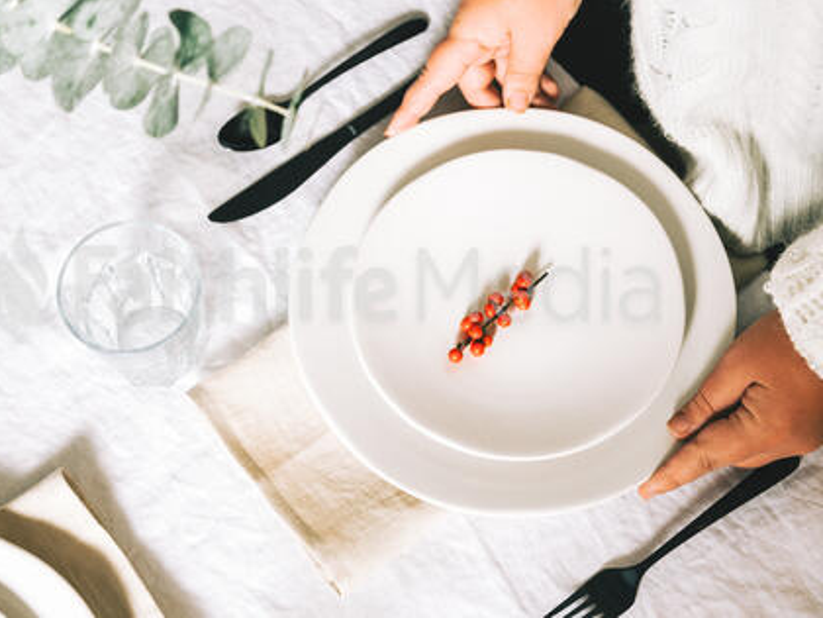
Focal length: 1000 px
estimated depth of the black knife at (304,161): 64.8 cm
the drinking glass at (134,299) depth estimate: 65.1 cm
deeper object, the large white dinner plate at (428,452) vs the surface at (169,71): The large white dinner plate at (428,452)
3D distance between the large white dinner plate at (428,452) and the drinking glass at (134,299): 21.8 cm
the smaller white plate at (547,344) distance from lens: 58.4 cm
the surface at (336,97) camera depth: 67.2 cm
